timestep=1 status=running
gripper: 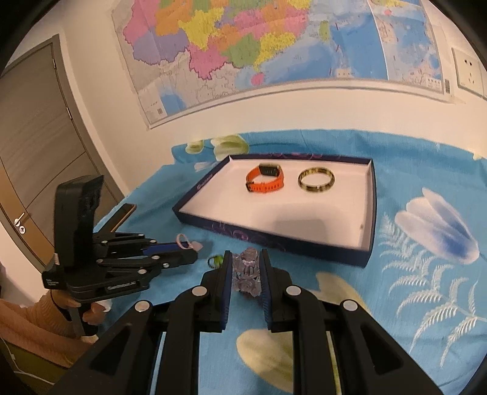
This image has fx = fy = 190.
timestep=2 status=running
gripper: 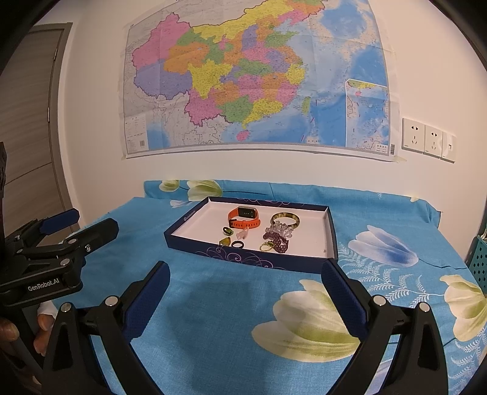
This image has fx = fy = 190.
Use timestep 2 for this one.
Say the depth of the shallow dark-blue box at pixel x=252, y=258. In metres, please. Around 0.278 meters
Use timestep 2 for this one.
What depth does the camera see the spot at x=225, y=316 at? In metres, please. Around 0.202 meters
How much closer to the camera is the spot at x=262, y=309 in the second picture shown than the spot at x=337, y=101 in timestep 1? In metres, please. 0.087 meters
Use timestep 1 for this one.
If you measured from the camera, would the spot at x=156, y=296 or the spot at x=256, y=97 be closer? The spot at x=156, y=296
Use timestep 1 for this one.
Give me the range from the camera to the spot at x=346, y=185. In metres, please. Around 0.264 meters
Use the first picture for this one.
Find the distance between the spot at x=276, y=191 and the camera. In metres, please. Around 0.304 meters
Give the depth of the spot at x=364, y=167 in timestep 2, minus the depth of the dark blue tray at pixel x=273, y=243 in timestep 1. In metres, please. 0.208 meters
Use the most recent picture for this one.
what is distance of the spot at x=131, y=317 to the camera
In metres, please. Around 0.058 meters
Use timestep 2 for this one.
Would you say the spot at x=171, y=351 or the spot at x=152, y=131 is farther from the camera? The spot at x=152, y=131
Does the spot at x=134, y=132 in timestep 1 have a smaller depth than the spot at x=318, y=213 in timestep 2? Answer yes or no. No
